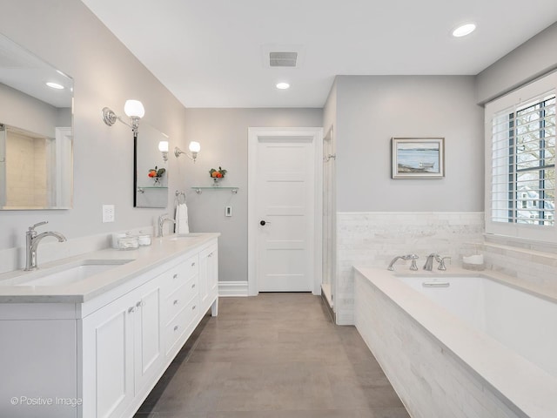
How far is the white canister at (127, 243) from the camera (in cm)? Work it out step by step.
Endpoints: (117, 243), (138, 242)
Actual size ≈ 14.8 cm
Size in pixels = √((138 - 117)² + (243 - 242)²) = 21 px
Focal length ≈ 300 px
Distance from the camera = focal length · actual size / size in pixels = 300 · 14.8 / 21 = 211.4 cm
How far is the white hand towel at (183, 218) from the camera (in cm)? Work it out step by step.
Endpoints: (180, 203), (182, 234)
Actual size ≈ 34.7 cm
Size in pixels = √((182 - 180)² + (234 - 203)²) = 31 px
Distance from the camera = focal length · actual size / size in pixels = 300 · 34.7 / 31 = 335.8 cm
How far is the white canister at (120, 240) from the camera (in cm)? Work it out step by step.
Endpoints: (120, 233), (120, 249)
Actual size ≈ 11.9 cm
Size in pixels = 249 - 233 = 16 px
Distance from the camera = focal length · actual size / size in pixels = 300 · 11.9 / 16 = 223.1 cm
